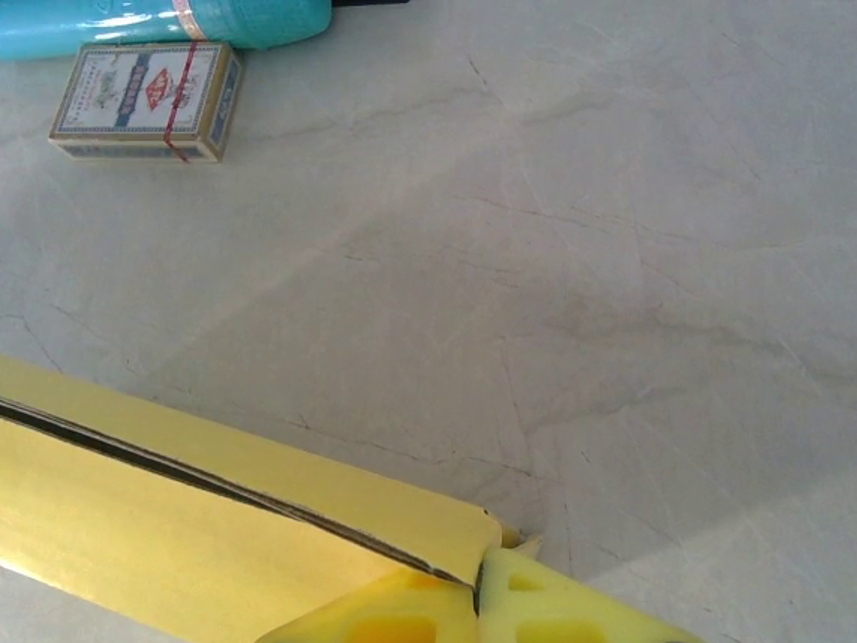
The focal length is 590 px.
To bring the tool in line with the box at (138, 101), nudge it left.
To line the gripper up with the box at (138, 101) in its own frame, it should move 0.169 metres to the left and 0.060 metres up.
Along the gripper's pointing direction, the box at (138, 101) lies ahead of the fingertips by 0.255 metres.
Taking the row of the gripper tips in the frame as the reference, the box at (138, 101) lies above it.
